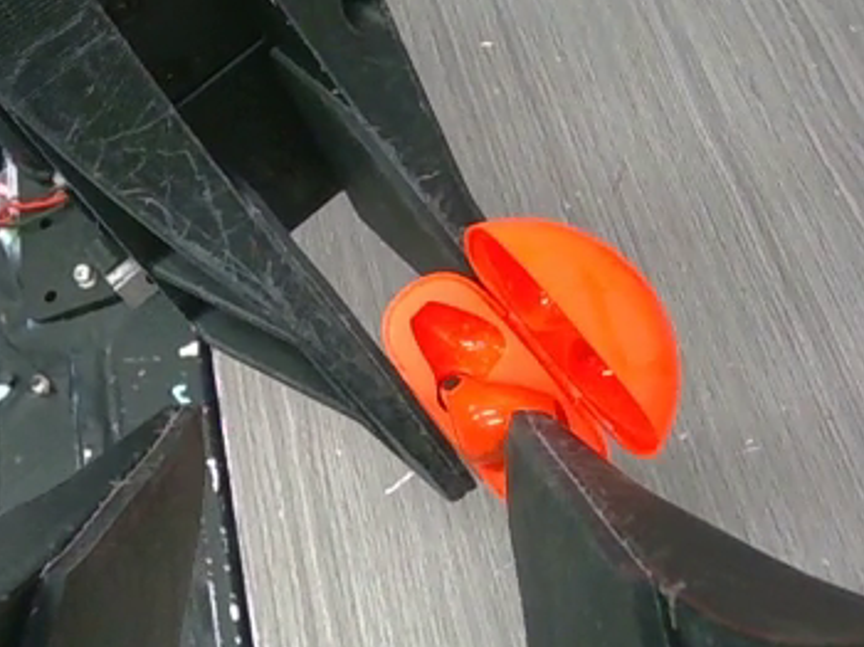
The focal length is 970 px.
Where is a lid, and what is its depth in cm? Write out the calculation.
Pixel: (586, 312)
Endpoints: (511, 220), (673, 418)
Apparent size = √((673 − 511)² + (418 − 220)²) = 256 px
True size ≈ 4.0 cm
Depth = focal length × true size / apparent size = 970 × 4.0 / 256 = 15.2 cm
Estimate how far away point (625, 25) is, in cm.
41.9
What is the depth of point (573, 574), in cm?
10.0
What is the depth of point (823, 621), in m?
0.07
